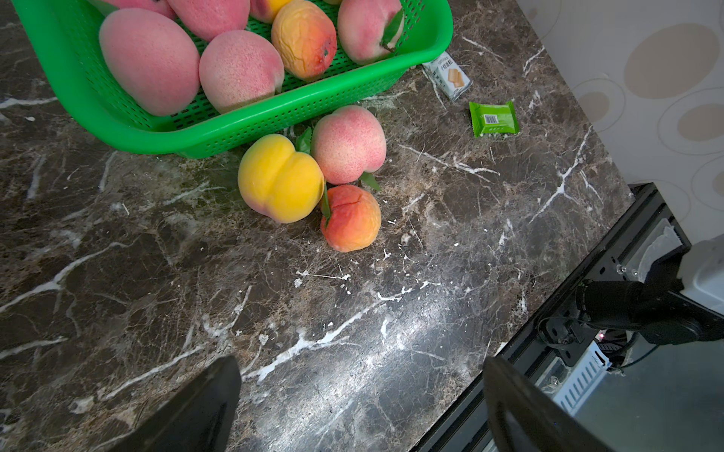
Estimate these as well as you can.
1. If the robot finishes with the green snack packet at pixel (x=494, y=118) and moves on to the pink peach at pixel (x=348, y=137), is its sideways motion in the image to the left or right?
left
2. Which direction should the pink peach at pixel (x=348, y=137) be pushed, toward the camera or away from the camera, so it ends up the same distance from the lens as the green snack packet at pixel (x=494, y=118)?
away from the camera
3. If this scene were split into depth-ordered layers for compositing, would the layer for the pink peach at pixel (x=348, y=137) sit above the layer for the green snack packet at pixel (x=494, y=118)?
yes
4. Excluding the object nearer the right edge of the view, which one remains, the green snack packet at pixel (x=494, y=118) or the yellow-orange peach at pixel (x=350, y=231)?
the yellow-orange peach
